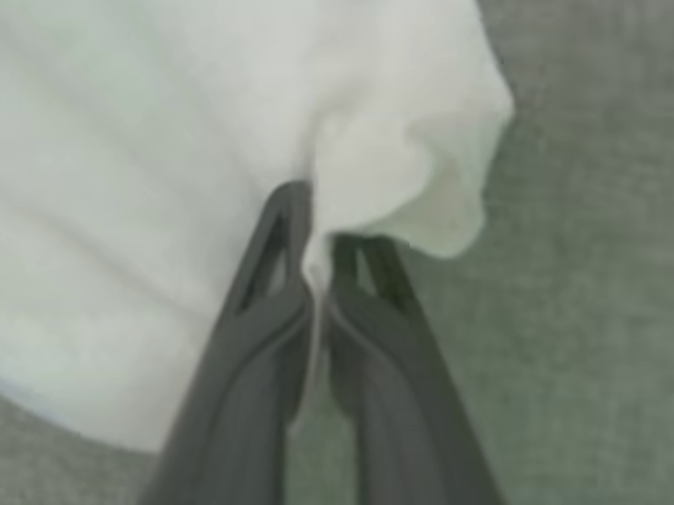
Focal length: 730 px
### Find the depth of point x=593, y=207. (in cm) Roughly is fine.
Around 11 cm.

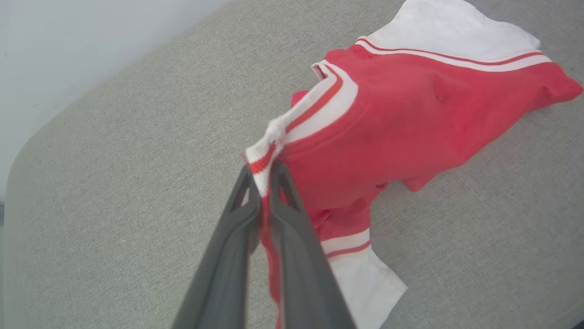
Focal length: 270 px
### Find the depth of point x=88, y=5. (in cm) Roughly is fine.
Around 44 cm.

